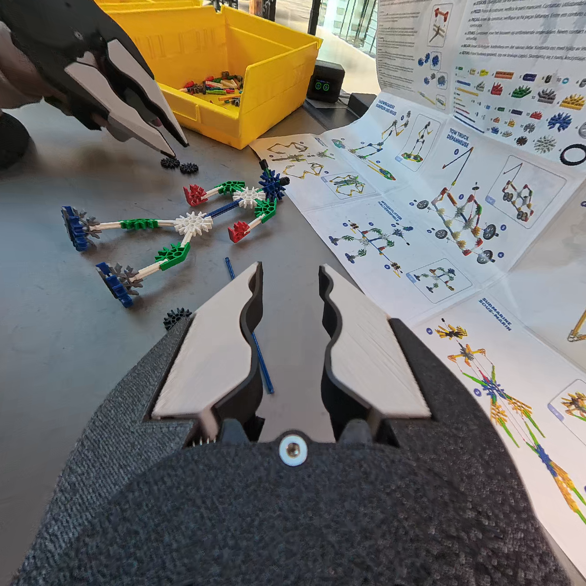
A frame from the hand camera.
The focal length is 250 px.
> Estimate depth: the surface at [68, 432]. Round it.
15 centimetres.
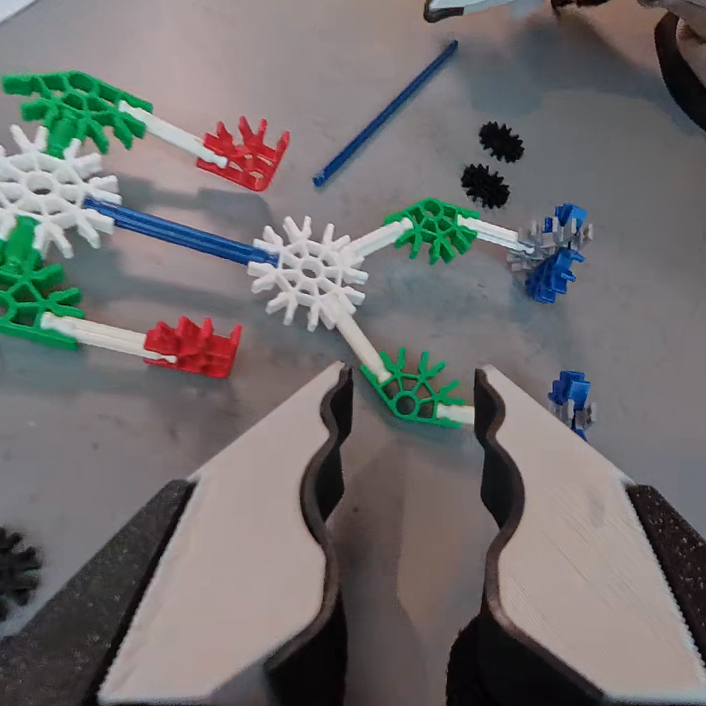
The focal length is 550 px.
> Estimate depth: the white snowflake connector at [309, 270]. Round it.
19 centimetres.
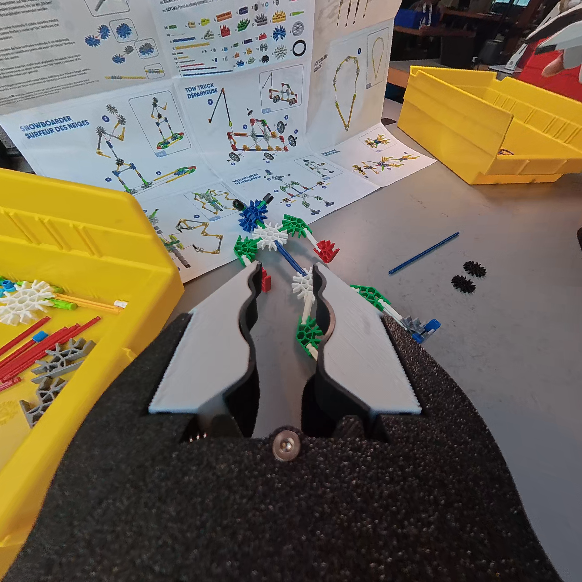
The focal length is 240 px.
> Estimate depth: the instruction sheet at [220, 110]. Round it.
34 centimetres.
